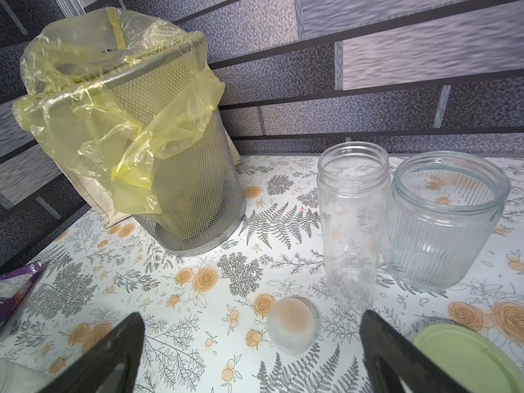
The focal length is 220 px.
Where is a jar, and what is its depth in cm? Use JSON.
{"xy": [450, 187], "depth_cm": 20.1}
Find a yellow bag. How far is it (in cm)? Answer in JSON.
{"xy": [94, 48], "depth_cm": 33.8}
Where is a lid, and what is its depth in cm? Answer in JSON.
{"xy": [467, 356], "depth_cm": 20.2}
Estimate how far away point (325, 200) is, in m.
0.189
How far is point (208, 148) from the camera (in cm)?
29.9
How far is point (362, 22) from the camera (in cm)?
37.0
